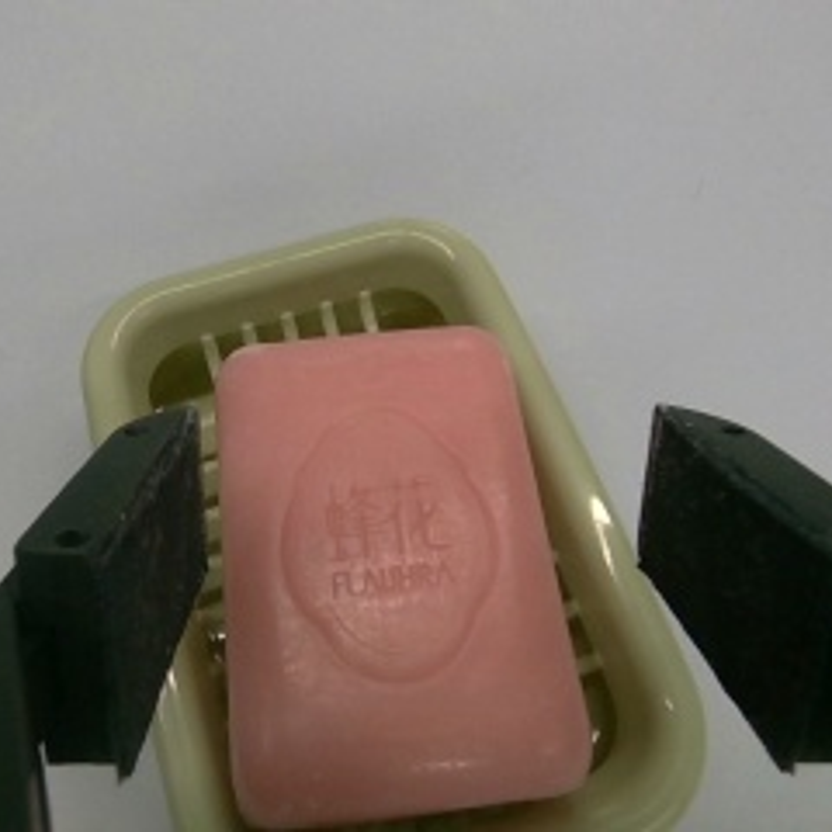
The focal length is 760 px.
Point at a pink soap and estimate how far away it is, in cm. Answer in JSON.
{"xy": [403, 691], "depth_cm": 10.4}
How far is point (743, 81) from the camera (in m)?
0.22
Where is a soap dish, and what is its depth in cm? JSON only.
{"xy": [390, 275], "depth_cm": 16.1}
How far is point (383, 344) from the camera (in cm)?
12.7
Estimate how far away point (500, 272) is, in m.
0.19
